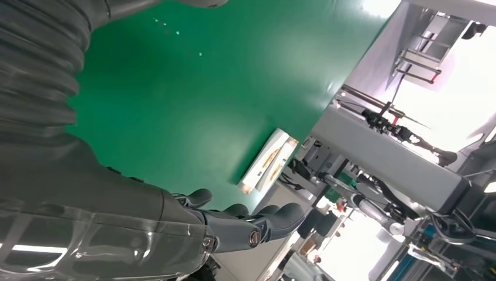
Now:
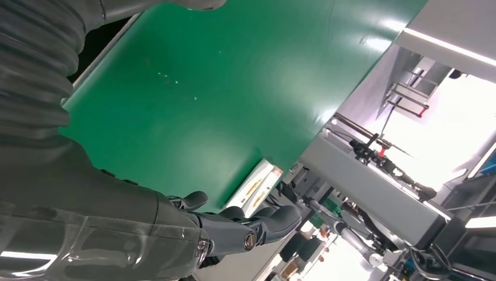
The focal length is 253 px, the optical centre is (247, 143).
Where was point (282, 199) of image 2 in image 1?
[295, 177]
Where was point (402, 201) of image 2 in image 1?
[422, 166]
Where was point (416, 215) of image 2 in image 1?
[437, 180]
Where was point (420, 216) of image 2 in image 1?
[442, 180]
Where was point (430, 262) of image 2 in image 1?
[453, 227]
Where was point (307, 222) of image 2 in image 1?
[323, 197]
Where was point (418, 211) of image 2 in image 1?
[440, 176]
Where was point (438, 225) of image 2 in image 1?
[463, 188]
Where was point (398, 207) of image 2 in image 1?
[417, 174]
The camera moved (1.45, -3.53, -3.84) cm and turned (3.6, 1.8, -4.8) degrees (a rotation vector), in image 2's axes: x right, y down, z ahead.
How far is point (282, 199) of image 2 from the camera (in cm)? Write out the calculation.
Same point in image 1: (295, 177)
Lens distortion: small
With the camera's turn undone = (295, 177) rotated by (-3.6, -1.8, 4.8) degrees = (284, 197)
Parallax in x = 284 - 282 = 2 px, too small to triangulate
Depth by eye ~ 268.0 cm
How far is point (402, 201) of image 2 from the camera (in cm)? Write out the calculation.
Same point in image 1: (422, 166)
Lens distortion: small
With the camera's turn undone = (422, 166) rotated by (-3.6, -1.8, 4.8) degrees = (409, 196)
Parallax in x = 409 - 402 = 7 px, too small to triangulate
Depth by eye ~ 143.0 cm
